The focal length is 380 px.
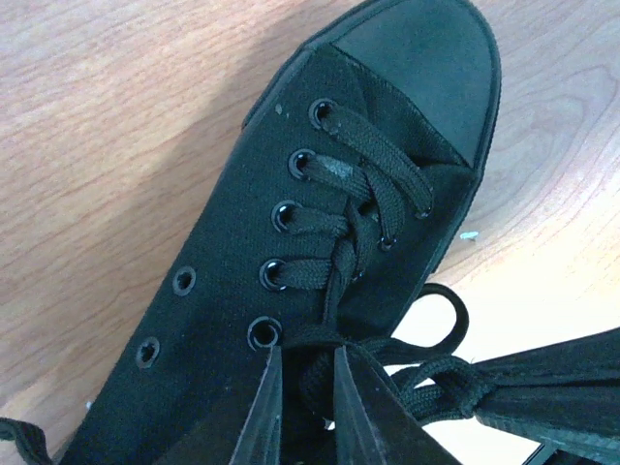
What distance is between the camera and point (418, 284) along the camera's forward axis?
13.6cm

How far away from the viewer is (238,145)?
119mm

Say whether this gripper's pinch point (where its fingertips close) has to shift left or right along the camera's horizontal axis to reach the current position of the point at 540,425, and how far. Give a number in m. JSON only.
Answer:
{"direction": "right", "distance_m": 0.050}

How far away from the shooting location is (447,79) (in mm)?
122

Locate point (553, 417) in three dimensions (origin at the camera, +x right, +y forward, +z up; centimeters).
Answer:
(5.2, 8.0, -3.9)

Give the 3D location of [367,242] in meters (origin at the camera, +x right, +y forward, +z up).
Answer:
(0.018, 0.111, -0.002)

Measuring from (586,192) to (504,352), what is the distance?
99 millimetres

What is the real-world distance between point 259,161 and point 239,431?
2.96 inches

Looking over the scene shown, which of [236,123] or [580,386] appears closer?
[580,386]

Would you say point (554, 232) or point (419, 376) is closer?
point (419, 376)

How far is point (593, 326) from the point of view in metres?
0.207

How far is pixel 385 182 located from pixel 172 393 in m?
0.082

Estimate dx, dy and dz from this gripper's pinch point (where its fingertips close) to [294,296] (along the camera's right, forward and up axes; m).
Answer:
(-0.004, 0.007, 0.018)

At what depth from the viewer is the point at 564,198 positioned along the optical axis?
0.199 m

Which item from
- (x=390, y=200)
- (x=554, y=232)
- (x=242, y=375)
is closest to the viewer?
(x=242, y=375)

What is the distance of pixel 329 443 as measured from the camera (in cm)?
9.3

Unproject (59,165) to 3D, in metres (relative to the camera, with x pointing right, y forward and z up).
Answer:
(-0.085, 0.129, 0.024)

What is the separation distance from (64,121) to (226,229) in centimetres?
7.5

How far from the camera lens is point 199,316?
9.9 cm

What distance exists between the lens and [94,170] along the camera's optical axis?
0.132 m

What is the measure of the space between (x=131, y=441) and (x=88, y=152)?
0.095m

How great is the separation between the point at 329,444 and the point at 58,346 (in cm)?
9.9

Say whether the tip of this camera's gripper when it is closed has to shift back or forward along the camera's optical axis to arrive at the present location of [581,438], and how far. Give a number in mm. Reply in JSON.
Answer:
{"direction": "back", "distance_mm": 19}

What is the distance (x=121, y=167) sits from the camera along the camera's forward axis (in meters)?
0.135

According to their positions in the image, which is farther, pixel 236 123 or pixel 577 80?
pixel 577 80

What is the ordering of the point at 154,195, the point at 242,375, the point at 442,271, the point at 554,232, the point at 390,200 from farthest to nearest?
the point at 554,232, the point at 442,271, the point at 154,195, the point at 390,200, the point at 242,375

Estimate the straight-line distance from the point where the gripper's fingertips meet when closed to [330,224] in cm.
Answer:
3.9
